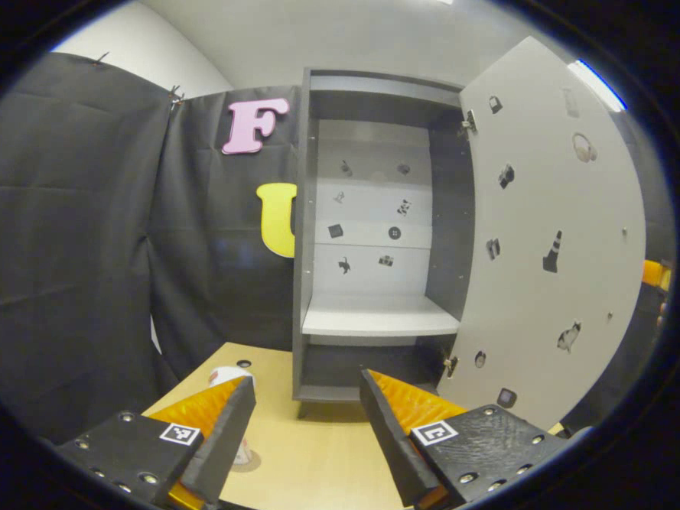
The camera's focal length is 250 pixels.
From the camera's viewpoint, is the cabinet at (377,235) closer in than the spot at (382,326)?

No.

